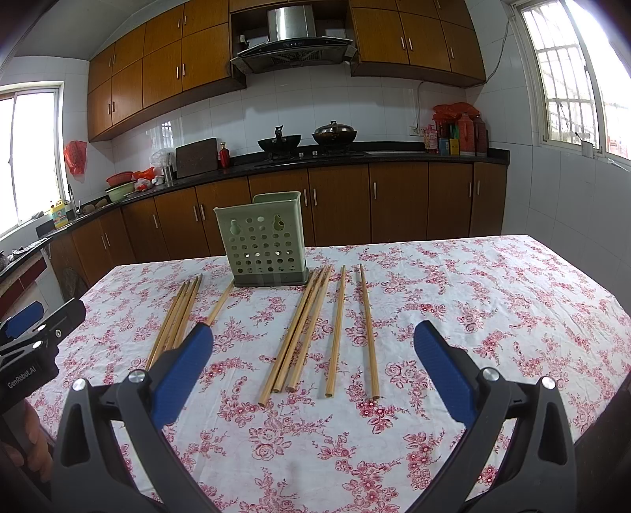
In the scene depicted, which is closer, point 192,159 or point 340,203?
point 340,203

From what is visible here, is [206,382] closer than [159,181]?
Yes

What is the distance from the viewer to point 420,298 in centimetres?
32.8

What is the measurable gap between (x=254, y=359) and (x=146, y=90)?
2157 millimetres

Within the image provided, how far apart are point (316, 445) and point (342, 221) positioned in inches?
56.70

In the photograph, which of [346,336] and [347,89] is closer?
[346,336]

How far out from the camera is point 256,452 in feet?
0.494

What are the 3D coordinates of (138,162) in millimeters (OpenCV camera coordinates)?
(-1761, -952, 1811)

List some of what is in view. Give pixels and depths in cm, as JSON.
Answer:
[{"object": "pale green perforated utensil holder", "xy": [262, 240], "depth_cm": 36.4}, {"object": "chopsticks", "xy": [369, 333], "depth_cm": 27.3}]

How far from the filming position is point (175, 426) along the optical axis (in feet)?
0.541

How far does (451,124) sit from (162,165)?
8.321 feet

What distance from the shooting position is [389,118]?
1715mm

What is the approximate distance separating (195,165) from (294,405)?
210.0cm

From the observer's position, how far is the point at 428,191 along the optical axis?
1.434 metres

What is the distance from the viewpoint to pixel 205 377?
0.227 metres

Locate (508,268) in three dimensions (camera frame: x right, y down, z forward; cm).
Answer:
(38.2, 2.1, 36.3)

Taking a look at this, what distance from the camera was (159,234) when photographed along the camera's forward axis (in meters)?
1.543

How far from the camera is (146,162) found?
1.817m
